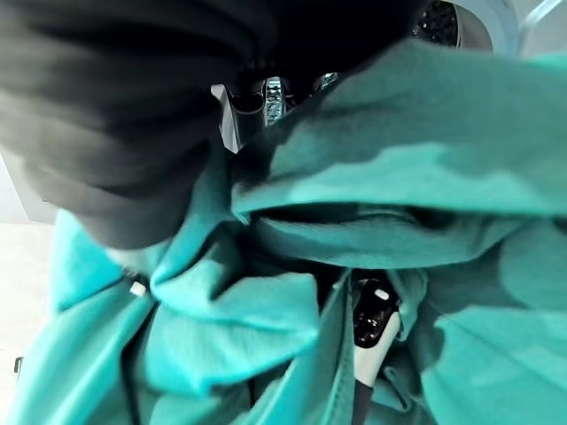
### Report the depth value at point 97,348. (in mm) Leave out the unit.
79

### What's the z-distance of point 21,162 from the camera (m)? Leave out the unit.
0.091

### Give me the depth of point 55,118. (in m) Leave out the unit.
0.078

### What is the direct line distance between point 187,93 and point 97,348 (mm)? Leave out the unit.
81

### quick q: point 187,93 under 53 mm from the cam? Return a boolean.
false

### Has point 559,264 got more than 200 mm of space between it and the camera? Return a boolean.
false

